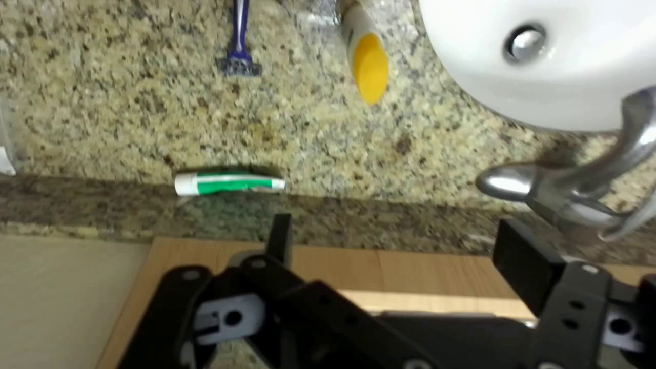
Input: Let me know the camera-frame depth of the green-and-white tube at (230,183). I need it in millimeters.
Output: roughly 407 millimeters
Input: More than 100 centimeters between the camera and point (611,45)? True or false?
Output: false
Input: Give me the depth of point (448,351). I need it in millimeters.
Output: roughly 84 millimeters
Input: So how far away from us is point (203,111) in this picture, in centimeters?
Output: roughly 37 centimeters
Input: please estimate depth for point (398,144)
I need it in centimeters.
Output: roughly 40 centimeters
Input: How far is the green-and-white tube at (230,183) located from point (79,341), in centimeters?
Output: roughly 19 centimeters
